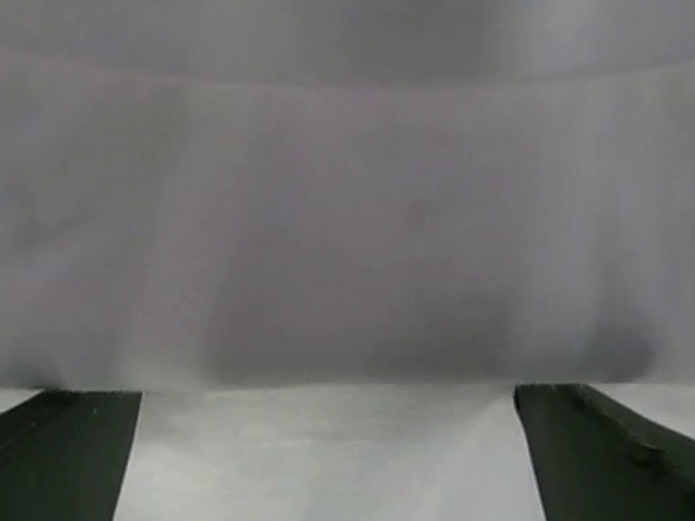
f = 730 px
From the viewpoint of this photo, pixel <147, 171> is 12.5 cm away.
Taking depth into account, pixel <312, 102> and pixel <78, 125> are 3.9 cm apart.
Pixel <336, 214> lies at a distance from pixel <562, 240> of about 4.1 cm.
